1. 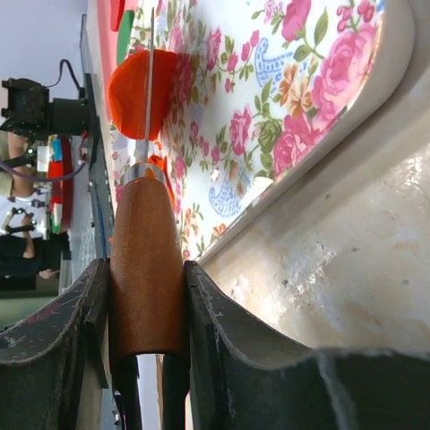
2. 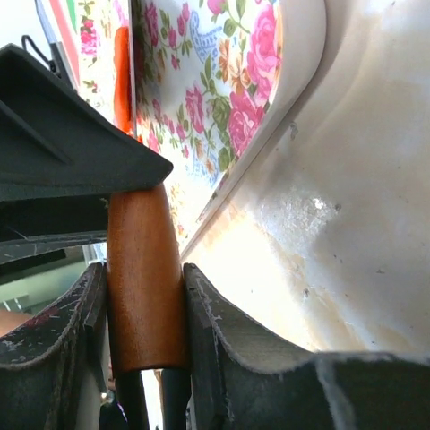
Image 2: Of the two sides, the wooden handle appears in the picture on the left.
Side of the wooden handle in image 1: left.
